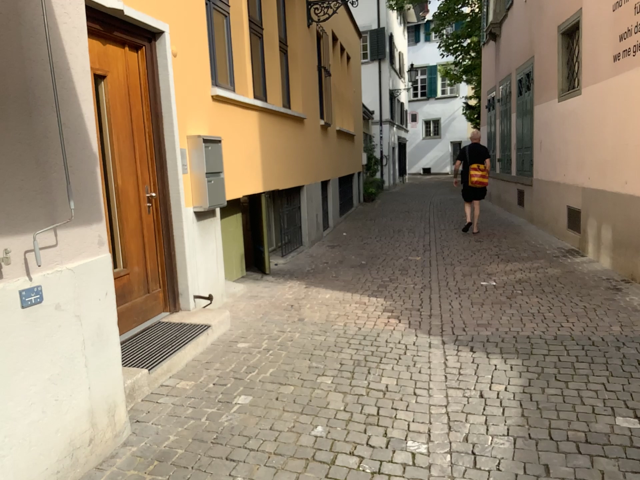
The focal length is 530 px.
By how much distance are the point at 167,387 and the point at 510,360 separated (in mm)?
2370

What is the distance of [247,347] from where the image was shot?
4.12 meters

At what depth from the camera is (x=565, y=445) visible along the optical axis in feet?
8.79

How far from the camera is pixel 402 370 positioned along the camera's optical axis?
375cm

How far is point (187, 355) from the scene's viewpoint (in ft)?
12.6

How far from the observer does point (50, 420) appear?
2.32 m

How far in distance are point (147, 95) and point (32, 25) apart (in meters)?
2.07

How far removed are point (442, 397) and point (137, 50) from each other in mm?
3371

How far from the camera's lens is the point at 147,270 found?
14.1ft

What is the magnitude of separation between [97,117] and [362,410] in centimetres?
265

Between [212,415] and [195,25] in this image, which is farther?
[195,25]

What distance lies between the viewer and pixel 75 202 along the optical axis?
8.15 feet

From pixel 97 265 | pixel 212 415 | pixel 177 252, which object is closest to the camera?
pixel 97 265

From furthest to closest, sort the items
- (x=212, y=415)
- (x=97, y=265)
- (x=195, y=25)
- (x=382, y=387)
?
(x=195, y=25) > (x=382, y=387) > (x=212, y=415) > (x=97, y=265)

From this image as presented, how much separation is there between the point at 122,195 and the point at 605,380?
11.7ft

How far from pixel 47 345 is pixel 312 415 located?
150cm

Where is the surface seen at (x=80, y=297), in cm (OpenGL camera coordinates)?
(-109, -27, -248)

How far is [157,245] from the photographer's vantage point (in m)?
4.41

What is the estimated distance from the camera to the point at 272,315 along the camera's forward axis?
491cm

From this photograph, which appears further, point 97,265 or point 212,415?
point 212,415

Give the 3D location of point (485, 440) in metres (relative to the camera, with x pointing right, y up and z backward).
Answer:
(0.89, -1.04, -2.80)

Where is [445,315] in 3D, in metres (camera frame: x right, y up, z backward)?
(1.20, -0.69, -4.93)

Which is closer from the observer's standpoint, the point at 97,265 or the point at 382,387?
the point at 97,265
